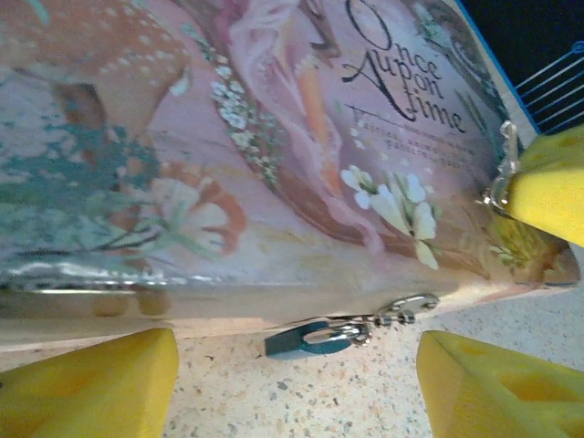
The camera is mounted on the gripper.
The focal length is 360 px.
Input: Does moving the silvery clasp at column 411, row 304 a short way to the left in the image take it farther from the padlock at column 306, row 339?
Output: no
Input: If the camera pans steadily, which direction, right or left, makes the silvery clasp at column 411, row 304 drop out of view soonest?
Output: left
